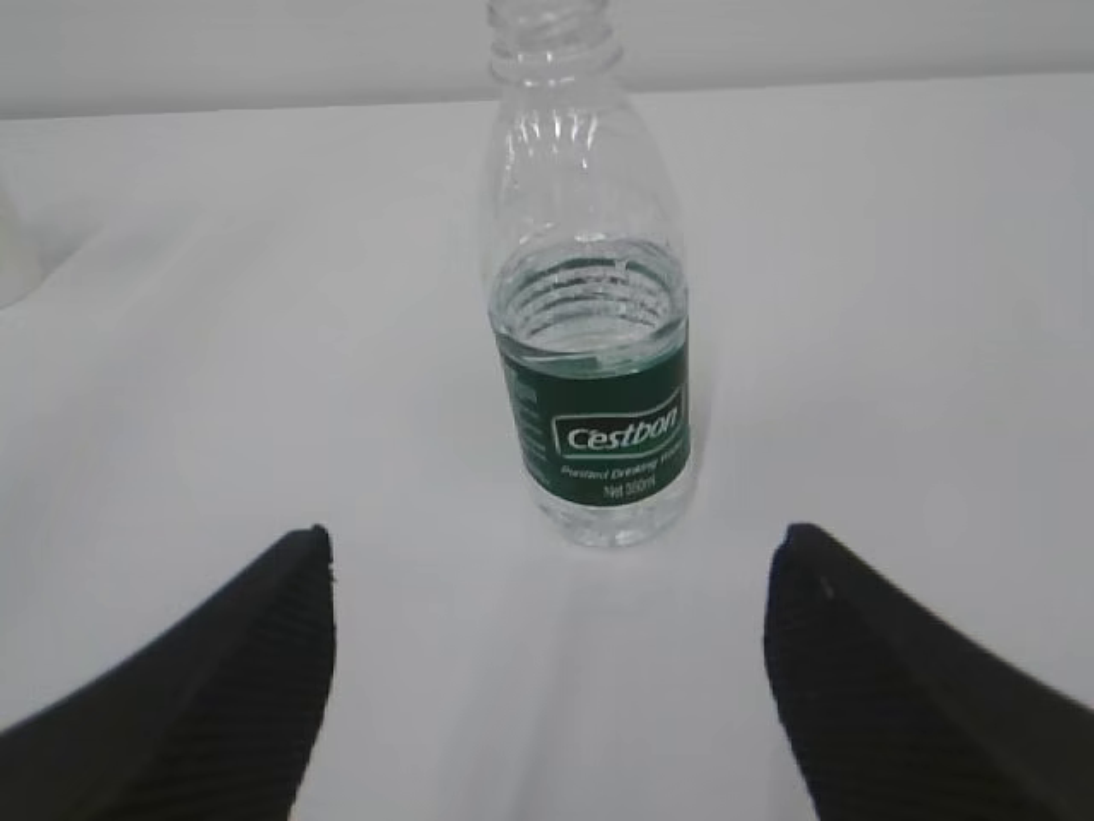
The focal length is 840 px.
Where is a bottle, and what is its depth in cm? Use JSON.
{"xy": [583, 255], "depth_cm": 22.2}
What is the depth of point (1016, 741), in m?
0.068
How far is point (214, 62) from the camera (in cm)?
64.4
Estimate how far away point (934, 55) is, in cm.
52.9
